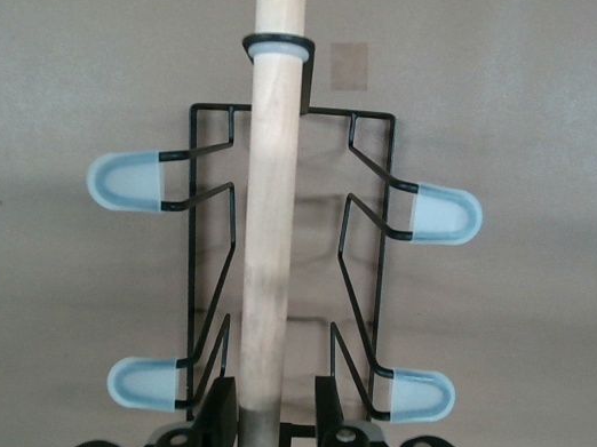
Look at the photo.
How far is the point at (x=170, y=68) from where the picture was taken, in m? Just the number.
0.294
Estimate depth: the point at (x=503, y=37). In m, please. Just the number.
0.289
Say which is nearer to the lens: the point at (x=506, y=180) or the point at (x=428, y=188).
point at (x=428, y=188)
